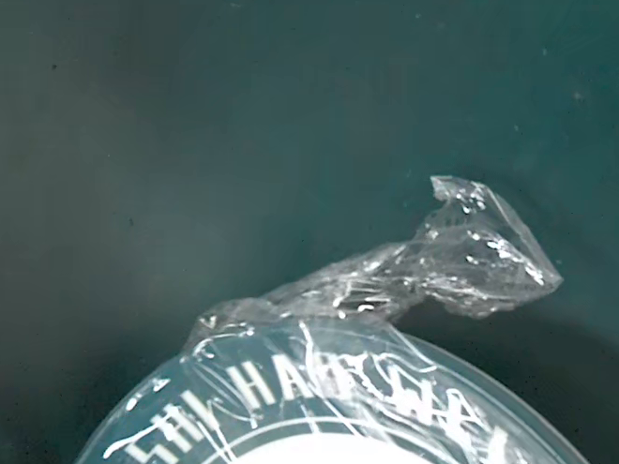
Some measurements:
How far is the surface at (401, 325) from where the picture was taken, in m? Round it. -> approx. 0.16 metres
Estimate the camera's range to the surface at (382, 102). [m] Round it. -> approx. 0.18 metres
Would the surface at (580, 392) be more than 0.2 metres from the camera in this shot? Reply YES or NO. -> NO
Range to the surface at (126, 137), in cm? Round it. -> approx. 25 centimetres
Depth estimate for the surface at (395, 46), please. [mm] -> approx. 184 millimetres
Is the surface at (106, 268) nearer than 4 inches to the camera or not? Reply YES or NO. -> NO
